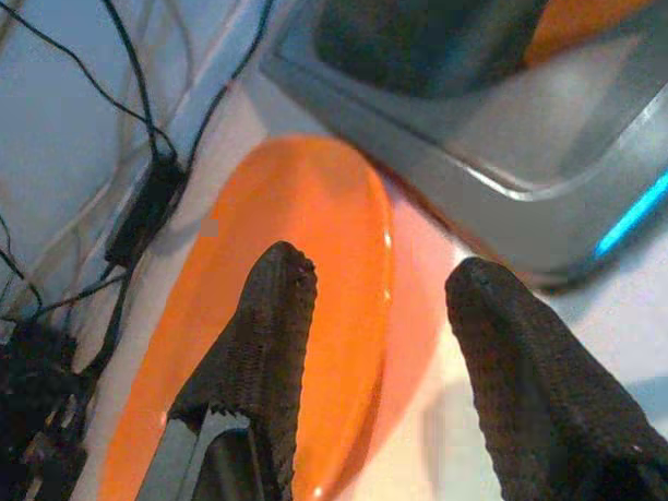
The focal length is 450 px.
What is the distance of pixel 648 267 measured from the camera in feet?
0.341

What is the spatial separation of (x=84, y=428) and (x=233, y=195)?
273 millimetres

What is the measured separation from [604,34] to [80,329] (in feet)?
1.951

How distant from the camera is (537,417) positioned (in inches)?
2.46

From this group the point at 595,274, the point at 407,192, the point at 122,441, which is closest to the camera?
the point at 595,274

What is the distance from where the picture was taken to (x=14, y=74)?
413 mm

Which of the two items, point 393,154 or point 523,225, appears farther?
point 393,154

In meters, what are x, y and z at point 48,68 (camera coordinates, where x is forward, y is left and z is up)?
(0.420, 0.271, 0.173)

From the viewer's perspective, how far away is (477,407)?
8.8cm

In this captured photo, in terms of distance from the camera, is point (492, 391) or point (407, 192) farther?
point (407, 192)

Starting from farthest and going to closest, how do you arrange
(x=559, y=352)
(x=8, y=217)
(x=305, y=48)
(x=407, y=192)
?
(x=8, y=217)
(x=305, y=48)
(x=407, y=192)
(x=559, y=352)

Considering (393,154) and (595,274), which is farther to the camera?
(393,154)

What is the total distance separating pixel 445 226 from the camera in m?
0.158

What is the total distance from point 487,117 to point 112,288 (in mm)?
480

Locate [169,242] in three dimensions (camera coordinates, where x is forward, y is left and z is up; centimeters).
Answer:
(42.2, 15.7, 0.7)

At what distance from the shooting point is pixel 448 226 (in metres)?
0.157

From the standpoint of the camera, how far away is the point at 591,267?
0.111 meters

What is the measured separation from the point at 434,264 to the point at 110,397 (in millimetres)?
339

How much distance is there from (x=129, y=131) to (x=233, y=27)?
0.156 meters

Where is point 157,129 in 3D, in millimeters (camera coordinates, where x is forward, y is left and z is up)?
(474, 189, 130)

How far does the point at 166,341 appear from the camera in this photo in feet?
0.955

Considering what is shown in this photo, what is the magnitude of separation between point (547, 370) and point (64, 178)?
0.535 m

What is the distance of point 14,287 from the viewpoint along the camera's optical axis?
52.0cm
